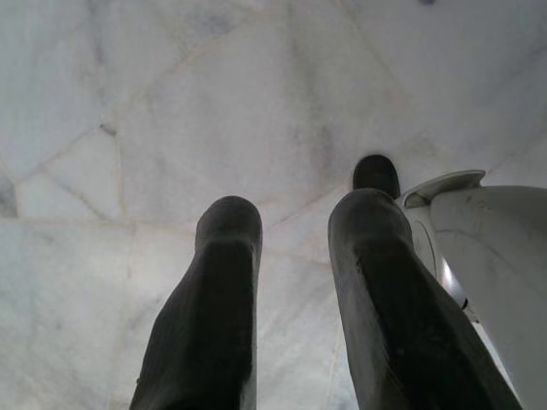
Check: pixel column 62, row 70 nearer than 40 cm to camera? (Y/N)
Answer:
N
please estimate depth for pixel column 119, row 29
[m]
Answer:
0.621
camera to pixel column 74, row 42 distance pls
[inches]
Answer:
24.8
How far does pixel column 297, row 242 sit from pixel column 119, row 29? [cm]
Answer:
43.9
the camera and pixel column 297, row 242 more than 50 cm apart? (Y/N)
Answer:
Y
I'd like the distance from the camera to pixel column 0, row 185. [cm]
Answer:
67.2
